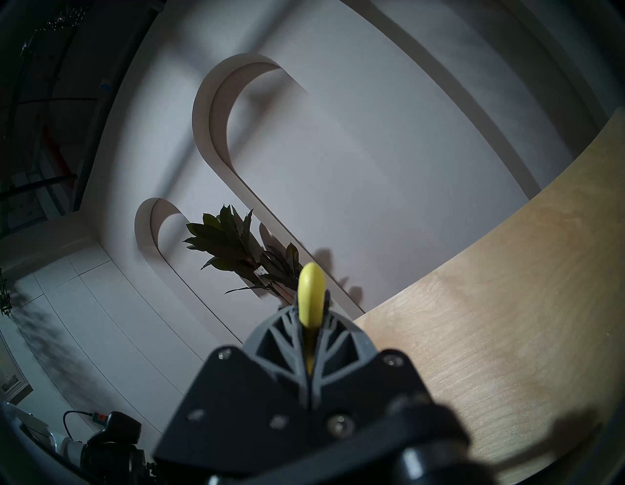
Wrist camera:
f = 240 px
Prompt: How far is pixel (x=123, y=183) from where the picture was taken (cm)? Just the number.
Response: 194.0

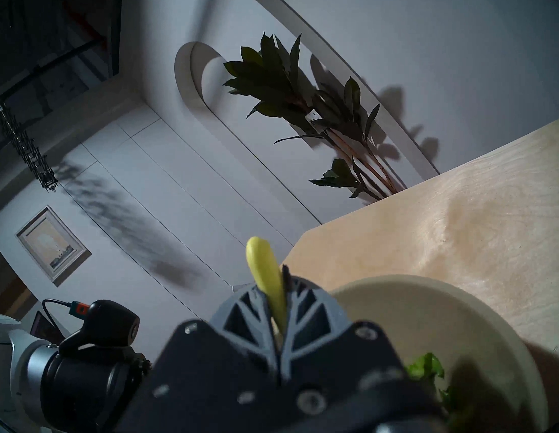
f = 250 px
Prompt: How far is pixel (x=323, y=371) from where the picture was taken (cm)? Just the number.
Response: 6.3

